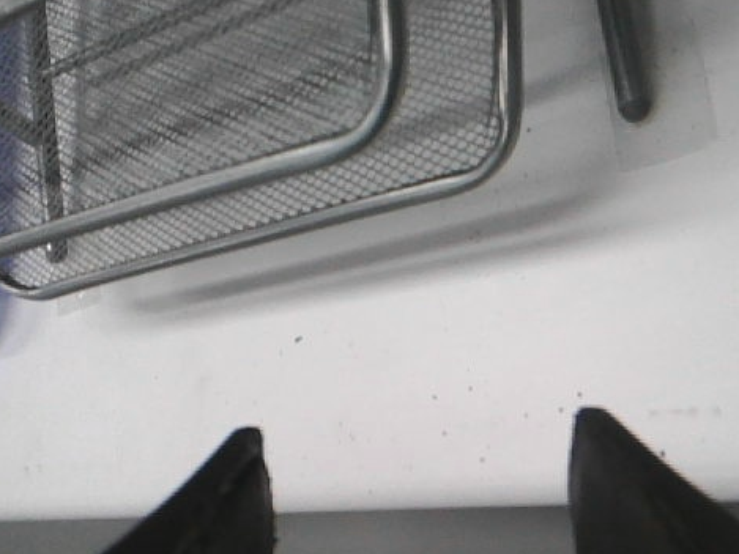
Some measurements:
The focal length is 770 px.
the depth at the spot at pixel 620,244?
a) 23 cm
b) 14 cm
-> a) 23 cm
the depth at the spot at pixel 364,376?
a) 46 cm
b) 27 cm
c) 80 cm
d) 16 cm
-> b) 27 cm
the depth at the spot at pixel 473,430?
a) 52 cm
b) 11 cm
c) 24 cm
-> c) 24 cm
the depth at the spot at pixel 602,543?
a) 39 cm
b) 79 cm
c) 20 cm
d) 10 cm
-> d) 10 cm
the depth at the spot at pixel 312,376?
a) 87 cm
b) 50 cm
c) 28 cm
-> c) 28 cm
the depth at the spot at pixel 648,490?
a) 9 cm
b) 5 cm
-> a) 9 cm
Let me know the depth of the spot at pixel 306,499.
a) 14 cm
b) 28 cm
-> b) 28 cm
need distance the spot at pixel 620,244 to the spot at pixel 602,543
a) 14 cm
b) 7 cm
c) 4 cm
-> a) 14 cm
